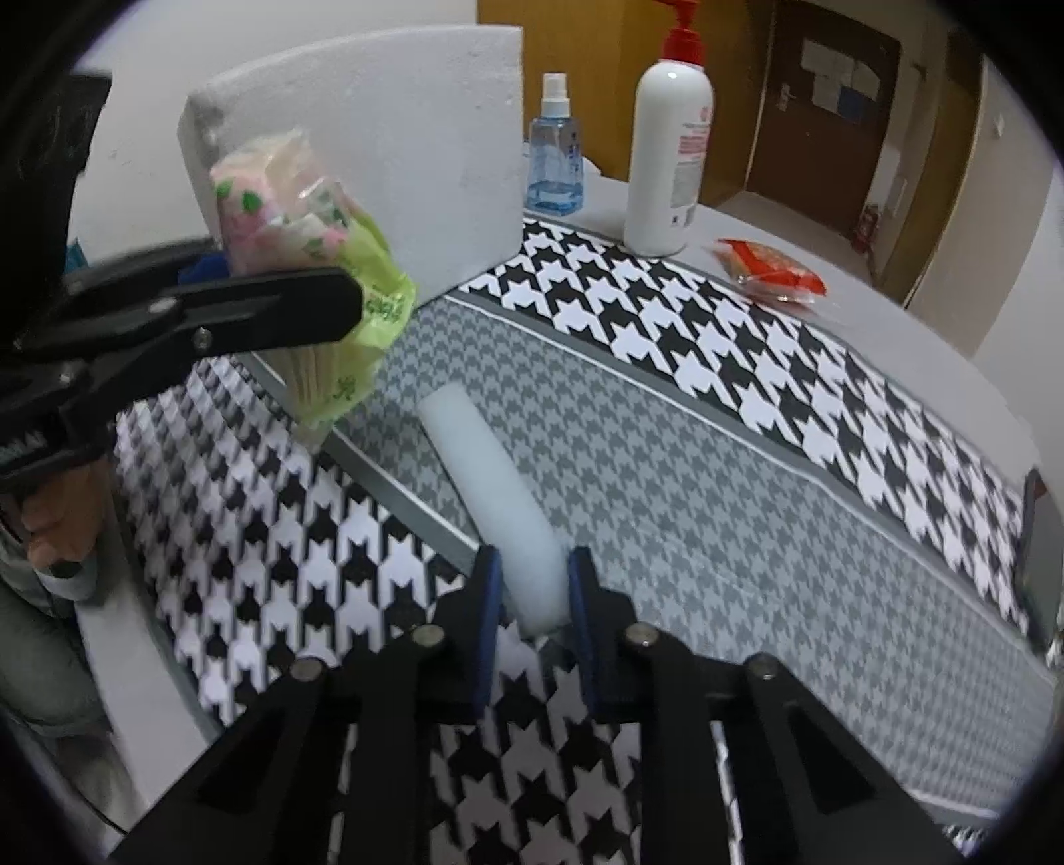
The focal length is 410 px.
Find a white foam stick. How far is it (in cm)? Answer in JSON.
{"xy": [511, 521], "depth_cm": 13.2}
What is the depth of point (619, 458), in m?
0.158
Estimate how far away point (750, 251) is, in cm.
23.4
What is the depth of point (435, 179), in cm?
17.0
